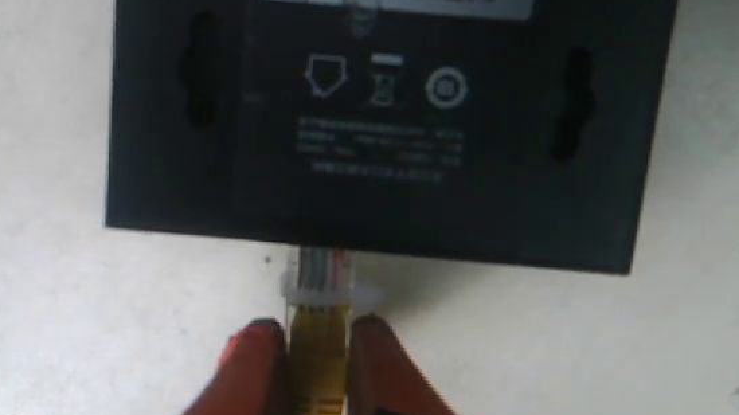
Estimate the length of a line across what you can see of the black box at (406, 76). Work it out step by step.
True size ≈ 8.0 cm
Edge pixels: (113, 50), (659, 100)
Size in the image = sqrt((659 - 113)^2 + (100 - 50)^2) = 548 px
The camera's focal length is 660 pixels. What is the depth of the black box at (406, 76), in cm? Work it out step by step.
Distance = focal length * true size / size in the image = 660 * 8.0 / 548 = 9.6 cm
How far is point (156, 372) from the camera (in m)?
0.14
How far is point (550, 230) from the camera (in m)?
0.10
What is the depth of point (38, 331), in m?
0.14
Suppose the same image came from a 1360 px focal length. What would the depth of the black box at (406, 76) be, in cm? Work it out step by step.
Distance = focal length * true size / size in the image = 1360 * 8.0 / 548 = 19.9 cm
